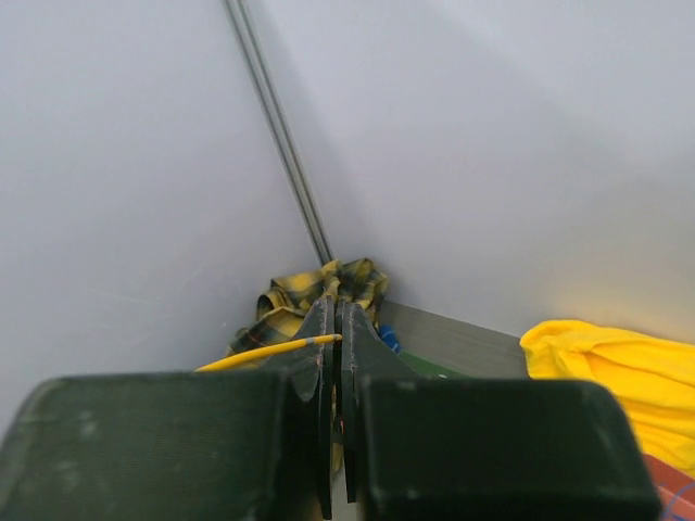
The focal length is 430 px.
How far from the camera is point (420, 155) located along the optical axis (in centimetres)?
72.4

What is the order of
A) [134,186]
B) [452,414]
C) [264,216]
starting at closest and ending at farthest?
[452,414] < [134,186] < [264,216]

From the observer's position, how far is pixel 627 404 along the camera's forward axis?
610 mm

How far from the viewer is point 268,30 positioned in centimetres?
75.0

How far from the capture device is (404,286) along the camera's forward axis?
3.179 feet

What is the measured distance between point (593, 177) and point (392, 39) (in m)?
0.348

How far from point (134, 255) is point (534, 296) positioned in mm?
696

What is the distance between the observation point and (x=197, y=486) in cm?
2.9

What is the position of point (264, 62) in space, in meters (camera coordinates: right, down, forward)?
(-0.160, -0.374, 0.801)

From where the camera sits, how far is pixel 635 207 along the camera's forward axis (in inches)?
22.33

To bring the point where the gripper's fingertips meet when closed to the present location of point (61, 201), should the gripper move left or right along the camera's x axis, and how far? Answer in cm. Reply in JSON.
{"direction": "left", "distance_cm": 40.9}

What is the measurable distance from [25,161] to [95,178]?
0.286 feet

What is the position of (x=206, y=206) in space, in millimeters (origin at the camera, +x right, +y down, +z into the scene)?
(-264, -99, 787)

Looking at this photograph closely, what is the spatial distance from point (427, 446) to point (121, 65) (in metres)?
0.754

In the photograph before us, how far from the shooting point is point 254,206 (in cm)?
87.2

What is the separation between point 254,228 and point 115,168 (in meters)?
0.296

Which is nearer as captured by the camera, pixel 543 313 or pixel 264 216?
pixel 543 313

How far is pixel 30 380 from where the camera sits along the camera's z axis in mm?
614

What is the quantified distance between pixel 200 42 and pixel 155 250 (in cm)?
36.1

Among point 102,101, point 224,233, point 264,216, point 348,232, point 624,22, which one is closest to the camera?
point 624,22

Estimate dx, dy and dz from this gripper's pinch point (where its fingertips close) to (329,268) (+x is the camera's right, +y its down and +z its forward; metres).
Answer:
(-0.040, 0.001, 0.793)

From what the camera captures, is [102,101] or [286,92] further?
[286,92]

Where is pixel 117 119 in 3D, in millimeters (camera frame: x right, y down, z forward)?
(-351, -213, 639)

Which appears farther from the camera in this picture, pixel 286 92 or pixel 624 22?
pixel 286 92

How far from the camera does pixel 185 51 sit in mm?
699

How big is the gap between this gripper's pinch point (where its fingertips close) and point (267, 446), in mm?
113

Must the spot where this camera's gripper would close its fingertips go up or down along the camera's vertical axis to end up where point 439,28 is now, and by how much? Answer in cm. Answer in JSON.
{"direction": "up", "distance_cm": 33.5}
